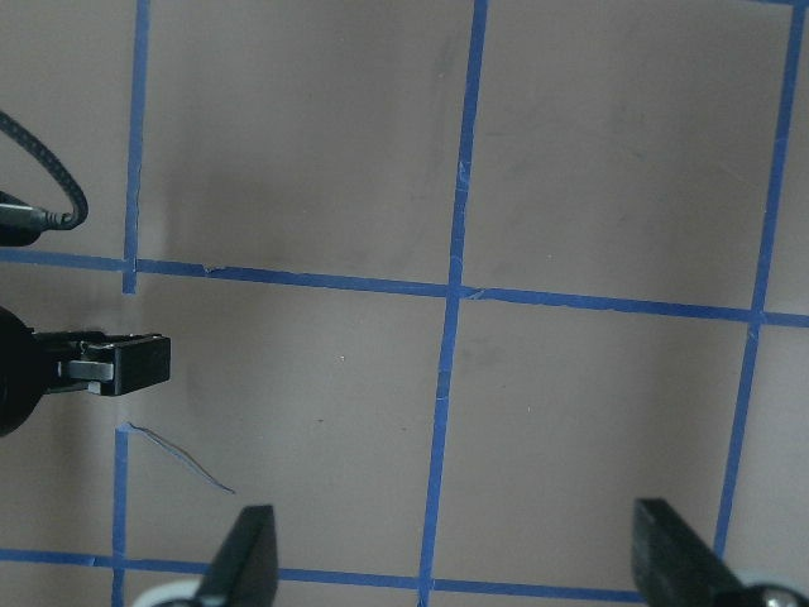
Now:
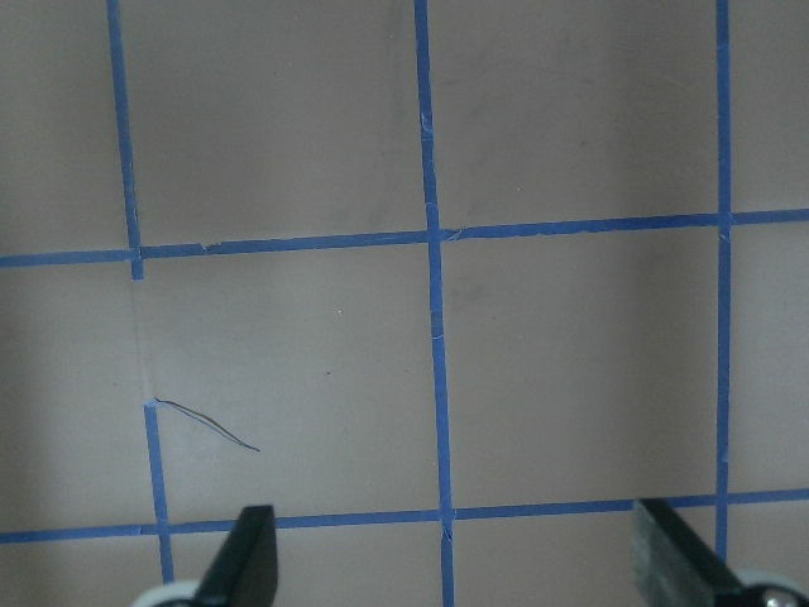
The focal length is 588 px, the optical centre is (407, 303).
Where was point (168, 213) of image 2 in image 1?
[172, 227]
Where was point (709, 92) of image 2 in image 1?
[760, 185]
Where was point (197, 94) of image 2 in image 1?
[222, 105]
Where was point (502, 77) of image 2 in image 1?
[550, 137]
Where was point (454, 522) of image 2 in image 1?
[431, 593]
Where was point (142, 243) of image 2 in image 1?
[138, 255]
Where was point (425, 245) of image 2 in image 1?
[443, 300]
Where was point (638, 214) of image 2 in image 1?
[669, 299]
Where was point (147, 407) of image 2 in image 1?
[119, 432]
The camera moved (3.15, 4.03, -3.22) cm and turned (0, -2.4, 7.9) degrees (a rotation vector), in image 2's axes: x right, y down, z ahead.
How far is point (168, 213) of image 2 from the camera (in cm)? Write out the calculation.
In image 1: (172, 227)
Lens distortion: small
Without the rotation = (172, 227) rotated by (0, 2.4, -7.9) degrees = (192, 259)
Shift in y = 259 - 213 = 46 px
Pixels from centre = 259 - 303 = -44 px
Depth = (focal length · move down - pixels from centre · move ahead) / shift = (588 · 4.03 - (-44) · (-3.22)) / 46 = (2369.64 - 141.68) / 46 = 2227.96 / 46 = 48.4 cm
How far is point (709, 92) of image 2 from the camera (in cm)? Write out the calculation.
In image 1: (760, 185)
Lens distortion: small
Without the rotation = (760, 185) rotated by (0, 2.4, -7.9) degrees = (774, 132)
Shift in x = 774 - 709 = 65 px
Pixels from centre = 774 - 407 = 367 px
Depth = (focal length · move right - pixels from centre · move ahead) / shift = (588 · 3.15 - 367 · (-3.22)) / 65 = (1852.2 - (-1181.74)) / 65 = 3033.94 / 65 = 46.7 cm
